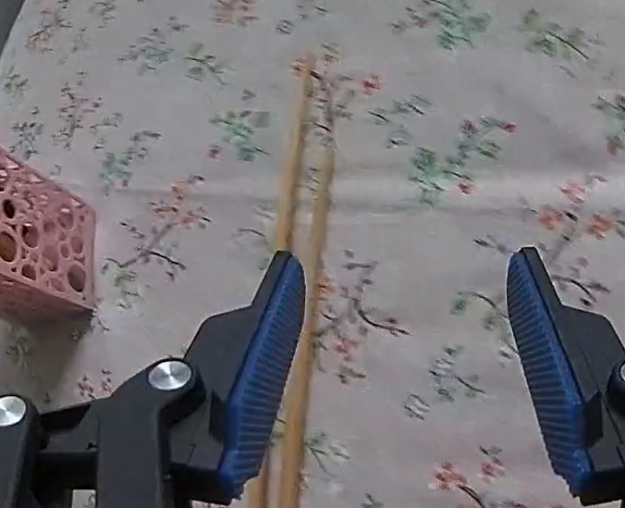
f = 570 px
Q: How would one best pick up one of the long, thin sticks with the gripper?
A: Align the jaws on either side of a single stick near its middle and close them gently across its narrow width.
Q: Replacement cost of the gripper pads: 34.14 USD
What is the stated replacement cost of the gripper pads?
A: 34.14 USD
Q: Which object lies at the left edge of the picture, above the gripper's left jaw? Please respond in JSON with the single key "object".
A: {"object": "pink perforated holder"}
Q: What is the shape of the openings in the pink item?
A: The openings are rounded, ranging from circular to oval.
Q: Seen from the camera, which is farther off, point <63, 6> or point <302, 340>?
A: point <63, 6>
